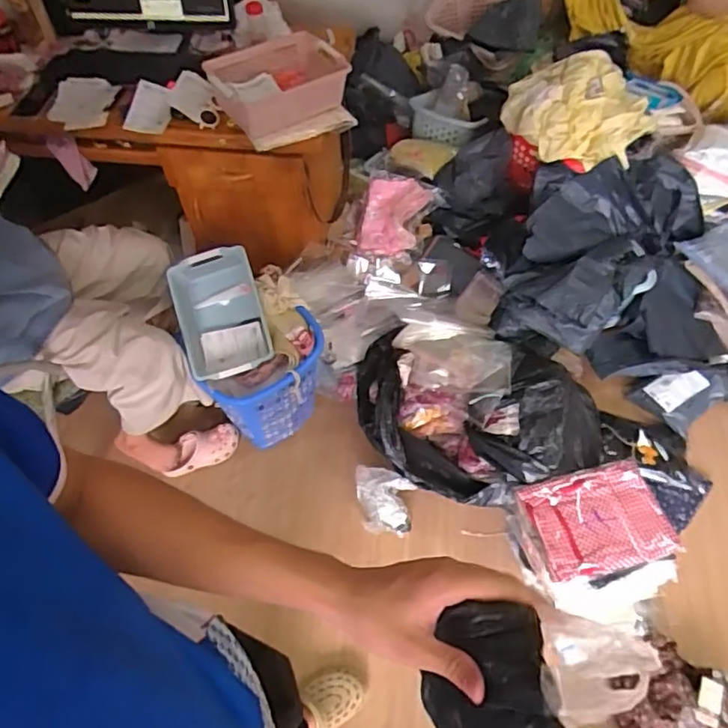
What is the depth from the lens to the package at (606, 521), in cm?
131.4
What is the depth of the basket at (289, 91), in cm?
142.4
